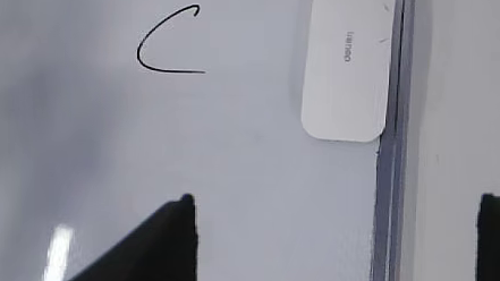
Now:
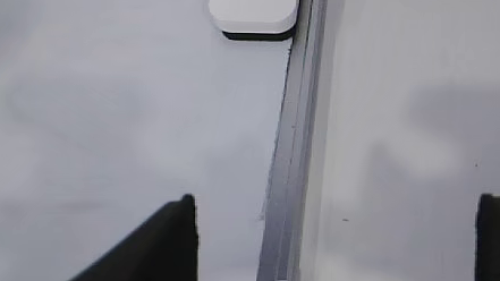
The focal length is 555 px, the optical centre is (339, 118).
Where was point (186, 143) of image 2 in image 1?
[291, 256]
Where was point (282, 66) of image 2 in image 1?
[372, 166]
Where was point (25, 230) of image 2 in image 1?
out of view
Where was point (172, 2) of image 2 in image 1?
[259, 86]
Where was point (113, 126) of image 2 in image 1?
[225, 235]
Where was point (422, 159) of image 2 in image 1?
out of view
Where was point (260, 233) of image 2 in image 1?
out of view
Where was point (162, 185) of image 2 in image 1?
out of view
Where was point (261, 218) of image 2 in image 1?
out of view
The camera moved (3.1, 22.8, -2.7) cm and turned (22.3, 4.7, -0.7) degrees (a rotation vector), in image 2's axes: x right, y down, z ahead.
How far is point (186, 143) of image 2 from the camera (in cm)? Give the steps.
Match in image 1: (291, 256)
Lens distortion: small
Without the rotation = (291, 256) rotated by (-22.3, -4.7, 0.7) degrees = (226, 528)
Disparity in y = 528 - 143 = 385 px
Pixels from centre = 528 - 118 = 410 px
Depth = (focal length · move down - pixels from centre · move ahead) / disparity = (555 · 22.8 - 410 · (-2.7)) / 385 = (12654 - (-1107)) / 385 = 13761 / 385 = 35.7 cm
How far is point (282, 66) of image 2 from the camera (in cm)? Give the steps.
Match in image 1: (372, 166)
Lens distortion: small
Without the rotation = (372, 166) rotated by (-22.3, -4.7, 0.7) degrees = (325, 404)
Disparity in y = 404 - 66 = 338 px
Pixels from centre = 404 - 118 = 286 px
Depth = (focal length · move down - pixels from centre · move ahead) / disparity = (555 · 22.8 - 286 · (-2.7)) / 338 = (12654 - (-772.2)) / 338 = 13426.2 / 338 = 39.7 cm
